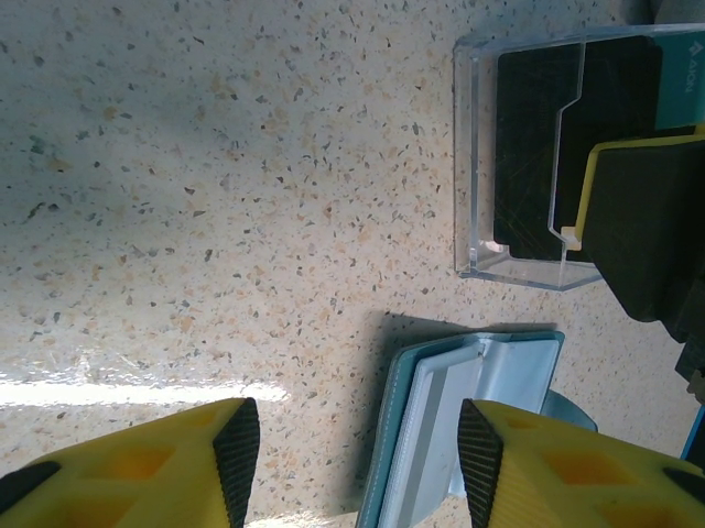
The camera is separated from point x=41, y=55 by 4.2 inches.
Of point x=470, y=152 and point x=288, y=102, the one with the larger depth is point x=470, y=152.
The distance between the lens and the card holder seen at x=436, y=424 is 8.1 inches.
